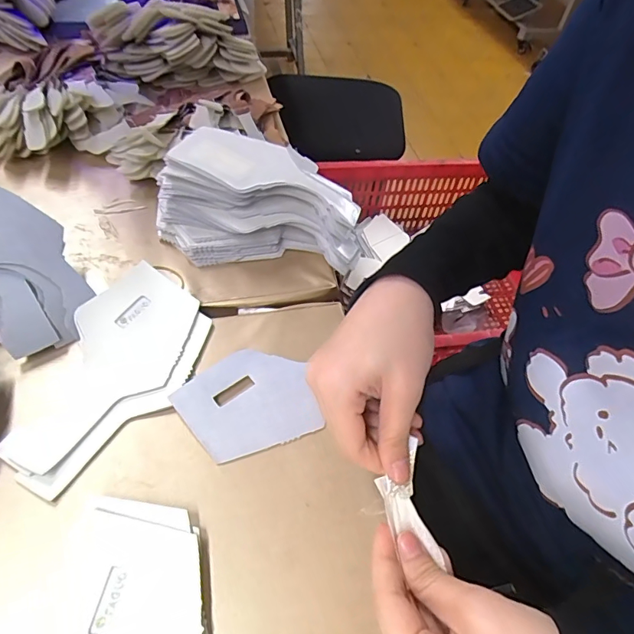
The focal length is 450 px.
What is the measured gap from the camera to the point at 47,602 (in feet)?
0.895

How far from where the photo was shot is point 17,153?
0.497 meters

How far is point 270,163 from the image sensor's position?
436mm

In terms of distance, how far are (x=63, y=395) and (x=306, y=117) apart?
0.952 metres

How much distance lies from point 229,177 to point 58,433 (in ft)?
0.826

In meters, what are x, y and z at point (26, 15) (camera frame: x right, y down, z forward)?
(-0.446, -0.463, 0.672)

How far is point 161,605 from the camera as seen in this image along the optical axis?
0.884 feet

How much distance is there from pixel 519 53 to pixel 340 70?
92.1 centimetres

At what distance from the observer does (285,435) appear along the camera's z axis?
0.350 m

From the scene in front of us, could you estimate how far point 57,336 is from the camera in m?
0.368

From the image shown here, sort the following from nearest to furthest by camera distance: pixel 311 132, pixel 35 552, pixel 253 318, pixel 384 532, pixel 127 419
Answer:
pixel 384 532 < pixel 35 552 < pixel 127 419 < pixel 253 318 < pixel 311 132

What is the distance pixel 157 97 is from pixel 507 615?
0.672m

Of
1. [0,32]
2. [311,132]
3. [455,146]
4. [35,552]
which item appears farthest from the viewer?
[455,146]

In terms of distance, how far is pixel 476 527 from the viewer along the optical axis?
38.9 centimetres

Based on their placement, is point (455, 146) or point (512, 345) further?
point (455, 146)

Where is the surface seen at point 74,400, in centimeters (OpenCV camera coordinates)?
(-19.0, 6.5, 35.0)

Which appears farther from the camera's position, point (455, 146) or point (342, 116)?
point (455, 146)

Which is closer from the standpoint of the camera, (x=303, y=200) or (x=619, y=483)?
(x=619, y=483)

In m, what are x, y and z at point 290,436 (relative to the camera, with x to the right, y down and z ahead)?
(-0.021, 0.092, 0.351)

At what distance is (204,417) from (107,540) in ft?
0.328

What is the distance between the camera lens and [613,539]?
0.853 feet

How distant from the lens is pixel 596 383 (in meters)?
0.268

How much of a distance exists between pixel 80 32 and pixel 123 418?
2.121 feet
